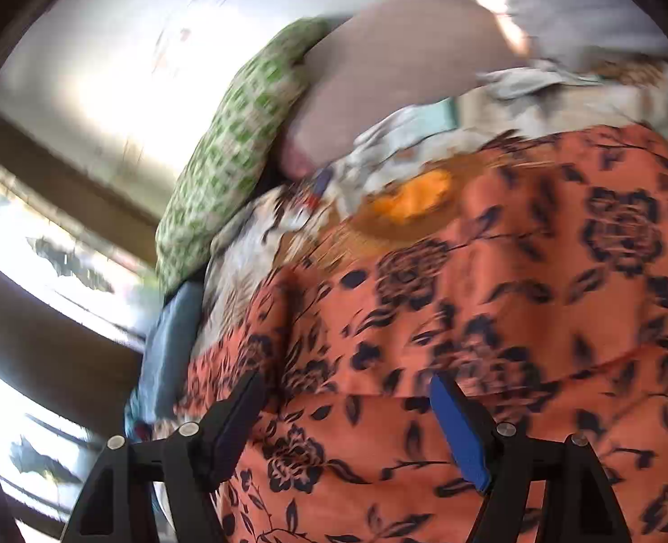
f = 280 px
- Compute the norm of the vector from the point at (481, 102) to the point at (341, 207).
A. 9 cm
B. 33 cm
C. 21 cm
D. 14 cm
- C. 21 cm
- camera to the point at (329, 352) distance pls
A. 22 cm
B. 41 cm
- A. 22 cm
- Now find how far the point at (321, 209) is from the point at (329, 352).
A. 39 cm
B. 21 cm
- B. 21 cm
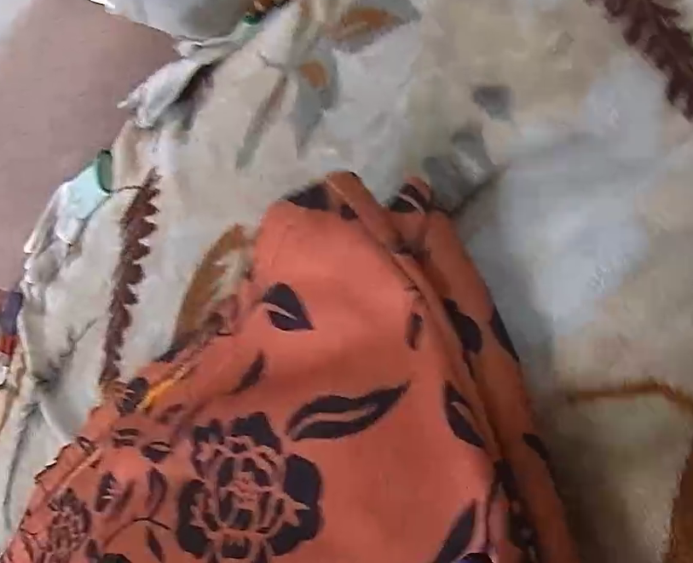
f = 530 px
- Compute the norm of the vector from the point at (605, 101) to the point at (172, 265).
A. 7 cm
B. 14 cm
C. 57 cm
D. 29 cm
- D. 29 cm
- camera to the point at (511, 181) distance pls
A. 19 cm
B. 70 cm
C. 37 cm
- A. 19 cm
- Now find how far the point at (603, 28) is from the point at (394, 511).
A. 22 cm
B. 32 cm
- A. 22 cm
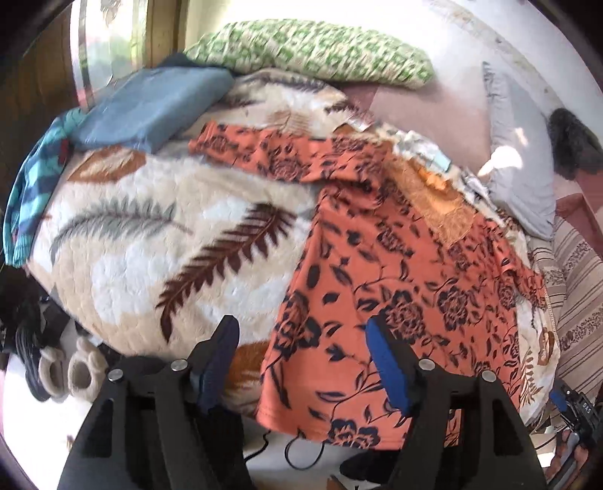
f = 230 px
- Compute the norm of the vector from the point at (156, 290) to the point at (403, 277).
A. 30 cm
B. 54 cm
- A. 30 cm
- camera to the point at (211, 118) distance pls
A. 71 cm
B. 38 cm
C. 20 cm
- B. 38 cm
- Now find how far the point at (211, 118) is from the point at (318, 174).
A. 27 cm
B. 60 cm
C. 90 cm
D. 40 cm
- A. 27 cm
